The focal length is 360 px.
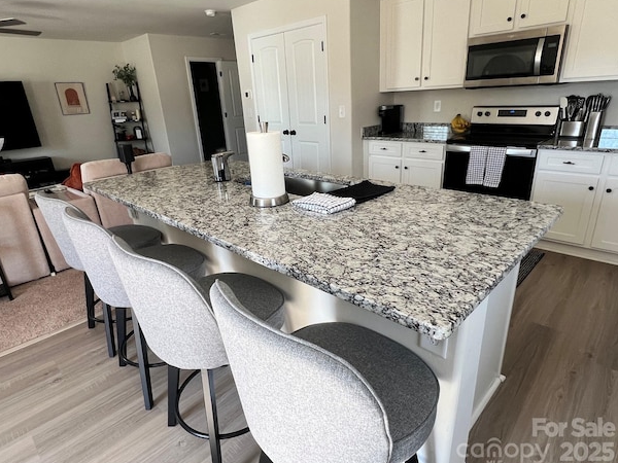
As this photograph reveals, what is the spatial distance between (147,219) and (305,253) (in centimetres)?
170

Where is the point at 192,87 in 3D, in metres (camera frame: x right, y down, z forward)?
(-1.88, -2.30, 5.77)

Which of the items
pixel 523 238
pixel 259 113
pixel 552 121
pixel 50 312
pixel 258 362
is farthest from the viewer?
pixel 259 113

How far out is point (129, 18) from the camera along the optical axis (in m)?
4.23

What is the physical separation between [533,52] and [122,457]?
12.4 ft

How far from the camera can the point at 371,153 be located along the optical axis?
12.6 ft

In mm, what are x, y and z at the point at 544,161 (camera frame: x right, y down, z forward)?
(1873, -560, 2861)

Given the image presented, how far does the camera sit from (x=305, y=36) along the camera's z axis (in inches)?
144

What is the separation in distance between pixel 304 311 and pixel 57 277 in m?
2.70

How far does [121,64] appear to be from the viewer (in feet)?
19.5

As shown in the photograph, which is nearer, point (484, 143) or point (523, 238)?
point (523, 238)

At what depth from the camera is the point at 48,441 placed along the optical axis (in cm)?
158

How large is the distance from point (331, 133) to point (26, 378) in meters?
3.17

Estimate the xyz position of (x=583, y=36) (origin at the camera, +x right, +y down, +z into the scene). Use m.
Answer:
(2.07, -1.47, 2.72)

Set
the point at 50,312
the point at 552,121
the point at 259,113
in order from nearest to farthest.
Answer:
the point at 50,312, the point at 552,121, the point at 259,113

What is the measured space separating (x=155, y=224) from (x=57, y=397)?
104cm

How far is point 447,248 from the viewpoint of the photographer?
3.28 ft

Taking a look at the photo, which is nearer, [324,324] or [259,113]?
[324,324]

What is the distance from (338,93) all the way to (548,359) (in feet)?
9.35

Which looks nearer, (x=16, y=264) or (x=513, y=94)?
(x=16, y=264)

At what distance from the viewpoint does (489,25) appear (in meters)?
3.08

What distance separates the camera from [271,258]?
1.00m

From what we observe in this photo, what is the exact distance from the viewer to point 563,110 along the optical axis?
305cm
